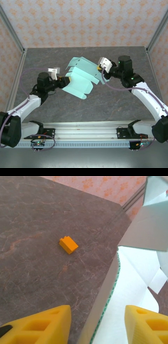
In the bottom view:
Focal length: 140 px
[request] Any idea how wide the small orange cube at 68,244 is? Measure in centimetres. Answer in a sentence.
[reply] The real width of the small orange cube at 68,244 is roughly 4.4 centimetres.
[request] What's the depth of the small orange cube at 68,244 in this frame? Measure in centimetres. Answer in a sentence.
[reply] The small orange cube at 68,244 has a depth from the camera of 34.4 centimetres.
